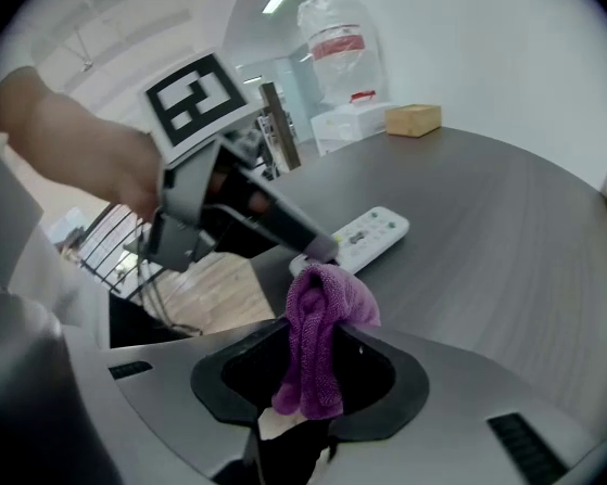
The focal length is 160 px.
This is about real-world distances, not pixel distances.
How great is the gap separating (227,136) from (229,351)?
0.12 meters

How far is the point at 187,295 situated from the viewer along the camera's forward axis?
128.4 cm

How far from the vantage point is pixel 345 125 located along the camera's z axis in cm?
50.6

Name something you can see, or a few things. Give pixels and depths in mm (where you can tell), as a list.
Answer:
- purple cloth (330, 295): 95 mm
- white remote (376, 231): 162 mm
- dark desk (498, 247)

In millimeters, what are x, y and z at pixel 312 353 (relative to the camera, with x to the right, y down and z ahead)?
(5, 66, 87)

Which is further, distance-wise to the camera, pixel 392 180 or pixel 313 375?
pixel 392 180

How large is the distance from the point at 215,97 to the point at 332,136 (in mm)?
666

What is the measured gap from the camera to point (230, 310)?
3.455 feet

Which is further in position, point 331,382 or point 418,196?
point 418,196

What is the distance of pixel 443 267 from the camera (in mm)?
129

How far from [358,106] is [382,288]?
25.98 inches

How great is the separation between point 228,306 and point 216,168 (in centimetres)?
121.8

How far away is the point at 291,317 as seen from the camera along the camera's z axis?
0.10m

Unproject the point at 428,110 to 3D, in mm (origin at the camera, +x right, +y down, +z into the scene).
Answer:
(388, -413, 341)

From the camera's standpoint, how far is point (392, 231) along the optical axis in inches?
6.10

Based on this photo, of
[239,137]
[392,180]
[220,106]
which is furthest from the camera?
[392,180]

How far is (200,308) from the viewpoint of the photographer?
1.14m

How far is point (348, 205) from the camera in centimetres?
24.0
